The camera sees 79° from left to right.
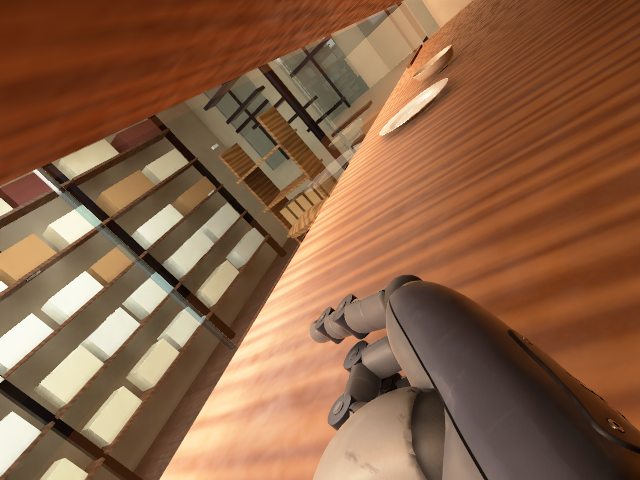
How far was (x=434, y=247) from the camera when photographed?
0.477 m

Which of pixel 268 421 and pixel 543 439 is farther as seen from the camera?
pixel 268 421

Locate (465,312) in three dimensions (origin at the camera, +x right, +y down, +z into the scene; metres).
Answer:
(0.041, 0.020, 0.110)

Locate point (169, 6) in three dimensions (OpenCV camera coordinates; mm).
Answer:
(-145, -225, 374)

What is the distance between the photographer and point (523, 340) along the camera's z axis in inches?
4.00

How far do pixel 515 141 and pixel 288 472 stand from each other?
0.504 metres

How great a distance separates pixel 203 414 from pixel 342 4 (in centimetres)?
109.9

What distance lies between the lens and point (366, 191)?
2.989 ft

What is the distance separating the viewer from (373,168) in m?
1.045

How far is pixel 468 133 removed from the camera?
717 millimetres

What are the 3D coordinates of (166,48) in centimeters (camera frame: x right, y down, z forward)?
(-17.8, -22.2, 44.8)

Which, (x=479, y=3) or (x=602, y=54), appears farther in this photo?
(x=479, y=3)

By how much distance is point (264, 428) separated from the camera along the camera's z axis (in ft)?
1.416

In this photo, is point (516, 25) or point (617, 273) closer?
point (617, 273)

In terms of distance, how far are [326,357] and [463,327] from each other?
0.373 metres

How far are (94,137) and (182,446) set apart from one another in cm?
43.9

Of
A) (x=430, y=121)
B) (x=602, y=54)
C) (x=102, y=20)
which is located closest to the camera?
(x=102, y=20)

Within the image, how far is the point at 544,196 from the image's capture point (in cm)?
39.7

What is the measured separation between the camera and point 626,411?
201 mm

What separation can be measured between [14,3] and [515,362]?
31.7 cm

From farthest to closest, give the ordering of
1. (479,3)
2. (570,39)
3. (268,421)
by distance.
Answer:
(479,3) > (570,39) > (268,421)

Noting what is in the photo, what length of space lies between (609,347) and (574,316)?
0.035 meters

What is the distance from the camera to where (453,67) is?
4.557 feet
